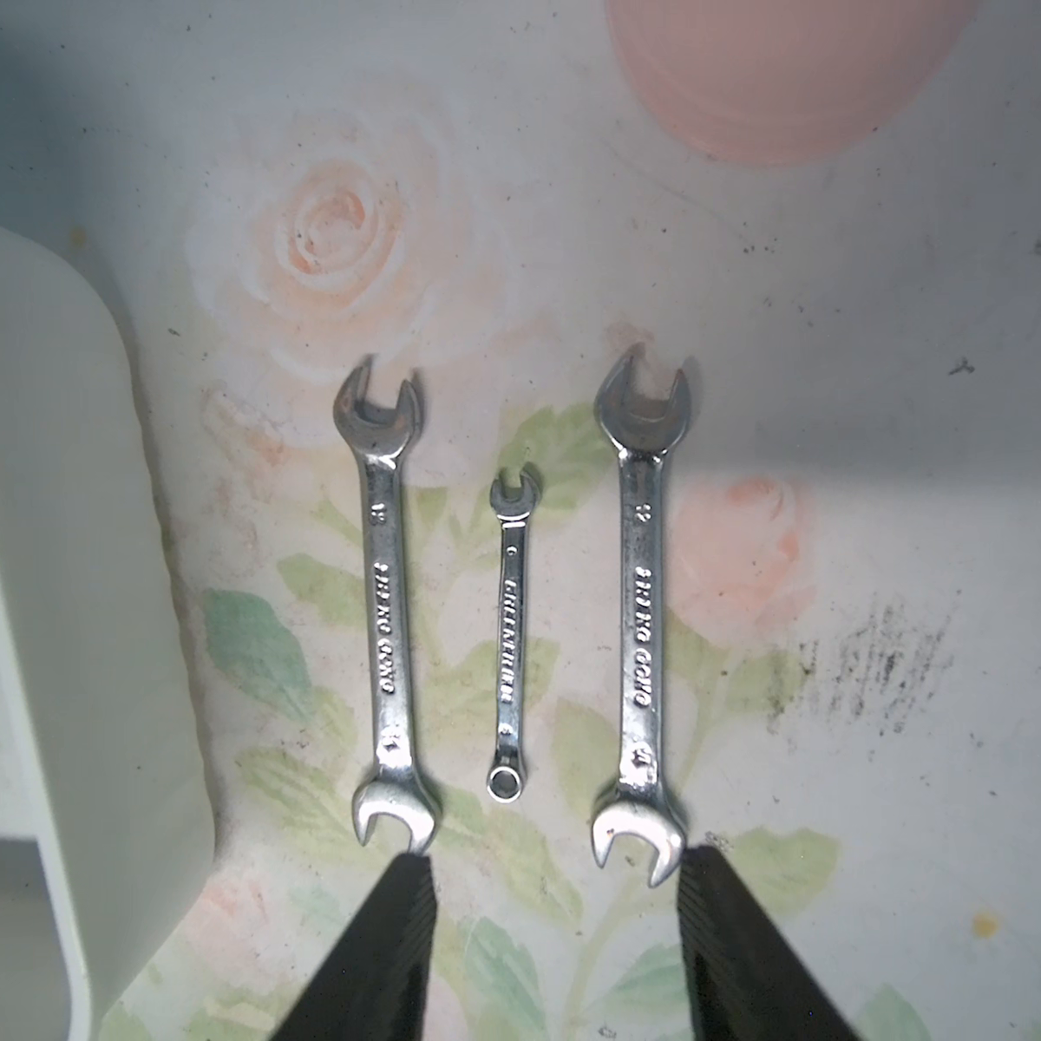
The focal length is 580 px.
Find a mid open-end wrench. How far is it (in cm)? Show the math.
Pixel: (507, 778)
Edge pixels: (512, 801), (513, 498)
Size in the image = √((513 - 512)² + (801 - 498)²) = 303 px
Physical size ≈ 9.3 cm
Distance = focal length × physical size / size in the image = 580 × 9.3 / 303 = 17.8 cm
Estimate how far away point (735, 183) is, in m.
0.159
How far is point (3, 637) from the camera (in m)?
0.130
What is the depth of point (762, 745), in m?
0.179
